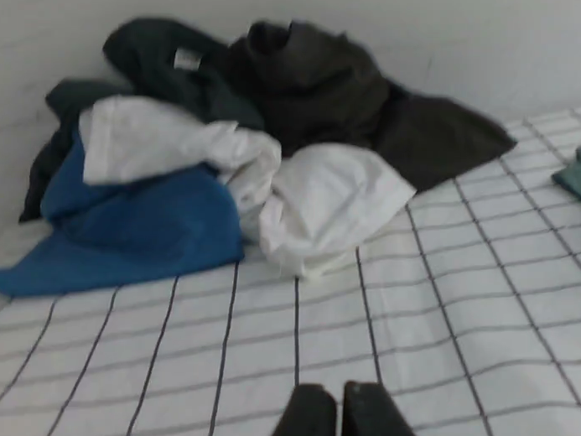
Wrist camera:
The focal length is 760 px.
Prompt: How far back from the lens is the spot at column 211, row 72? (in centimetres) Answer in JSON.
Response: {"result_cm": 67.3}

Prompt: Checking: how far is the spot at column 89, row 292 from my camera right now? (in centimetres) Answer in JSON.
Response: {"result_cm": 59.6}

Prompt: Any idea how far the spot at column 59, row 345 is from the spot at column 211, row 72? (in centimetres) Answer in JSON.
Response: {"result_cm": 27.5}

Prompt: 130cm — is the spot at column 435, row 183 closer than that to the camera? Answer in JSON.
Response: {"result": true}

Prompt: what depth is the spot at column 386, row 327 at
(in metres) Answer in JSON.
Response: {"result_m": 0.462}

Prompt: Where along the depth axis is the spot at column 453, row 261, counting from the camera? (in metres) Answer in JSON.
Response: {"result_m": 0.516}

